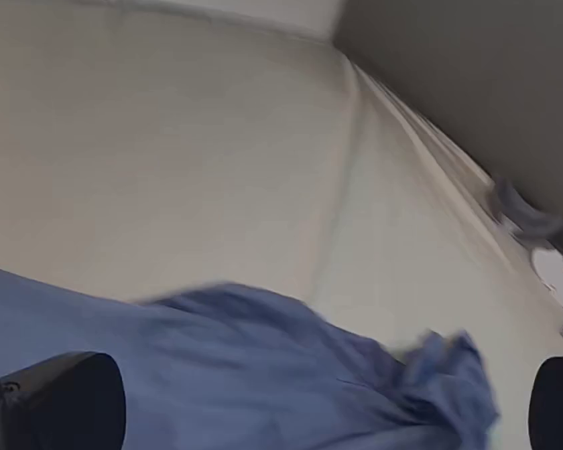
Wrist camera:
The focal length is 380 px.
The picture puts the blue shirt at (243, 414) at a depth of 33 cm.
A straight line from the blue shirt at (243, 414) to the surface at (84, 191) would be 35 cm long.
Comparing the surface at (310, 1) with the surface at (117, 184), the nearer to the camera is the surface at (117, 184).
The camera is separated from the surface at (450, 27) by 86 cm.
